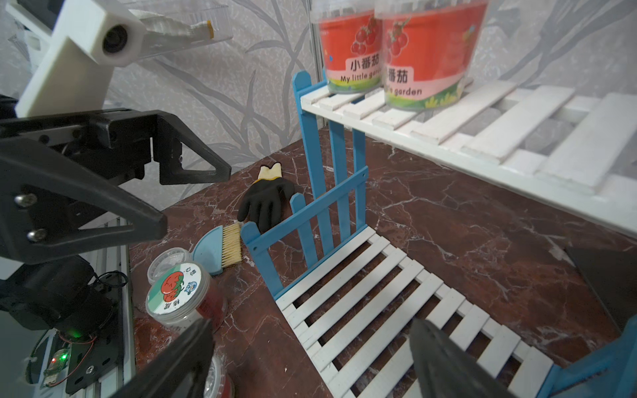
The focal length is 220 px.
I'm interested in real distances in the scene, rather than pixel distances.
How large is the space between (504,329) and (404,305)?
11.6 cm

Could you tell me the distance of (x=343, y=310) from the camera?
327 mm

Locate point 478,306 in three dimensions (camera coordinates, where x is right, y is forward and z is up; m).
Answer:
(0.238, 0.317, -0.141)

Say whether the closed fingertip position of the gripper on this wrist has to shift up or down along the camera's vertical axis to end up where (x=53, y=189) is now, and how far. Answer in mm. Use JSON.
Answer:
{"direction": "up", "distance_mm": 56}

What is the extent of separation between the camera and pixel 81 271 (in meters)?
0.35

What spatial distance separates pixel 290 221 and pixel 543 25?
19.43 inches

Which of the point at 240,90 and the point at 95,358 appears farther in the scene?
the point at 240,90

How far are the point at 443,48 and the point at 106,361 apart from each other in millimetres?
542

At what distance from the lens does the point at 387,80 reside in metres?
0.16

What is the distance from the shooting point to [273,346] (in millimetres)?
324

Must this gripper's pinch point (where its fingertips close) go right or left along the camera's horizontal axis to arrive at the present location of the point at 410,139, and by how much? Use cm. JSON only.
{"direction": "right", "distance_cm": 6.4}

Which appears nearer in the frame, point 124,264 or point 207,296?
point 207,296

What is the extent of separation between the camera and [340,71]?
0.643 feet

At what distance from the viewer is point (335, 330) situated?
0.32 meters

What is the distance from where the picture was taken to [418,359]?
0.09 meters

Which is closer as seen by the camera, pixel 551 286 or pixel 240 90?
pixel 551 286

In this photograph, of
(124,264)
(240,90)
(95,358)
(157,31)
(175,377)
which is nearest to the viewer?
(175,377)

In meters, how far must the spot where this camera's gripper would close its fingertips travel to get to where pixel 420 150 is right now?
0.12

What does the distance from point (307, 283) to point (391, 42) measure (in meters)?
0.32

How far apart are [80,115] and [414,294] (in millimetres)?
402

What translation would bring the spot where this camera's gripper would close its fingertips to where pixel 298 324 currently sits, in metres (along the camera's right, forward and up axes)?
(-0.020, 0.228, -0.116)

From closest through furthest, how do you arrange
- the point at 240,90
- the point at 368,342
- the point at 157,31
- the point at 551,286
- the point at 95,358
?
the point at 368,342
the point at 551,286
the point at 95,358
the point at 157,31
the point at 240,90

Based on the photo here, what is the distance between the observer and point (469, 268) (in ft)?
1.18

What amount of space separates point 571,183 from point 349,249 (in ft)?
1.05

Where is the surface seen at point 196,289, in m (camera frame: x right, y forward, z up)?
(-0.160, 0.313, -0.115)

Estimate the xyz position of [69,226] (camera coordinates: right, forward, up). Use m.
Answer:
(-0.149, 0.137, -0.015)

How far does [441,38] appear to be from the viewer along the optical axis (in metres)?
0.13
